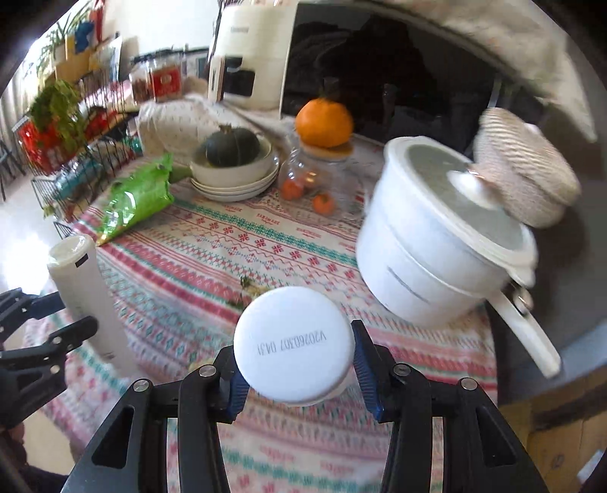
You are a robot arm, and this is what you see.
The camera is separated from the spot at (284, 327) by 7 centimeters.
Along the camera's viewing axis, the small cloudy plastic bottle located at (293, 345) is 7 centimeters out.
Checking the spot at (286, 127) against the spot at (254, 415), the farther from the camera turns out to be the spot at (286, 127).
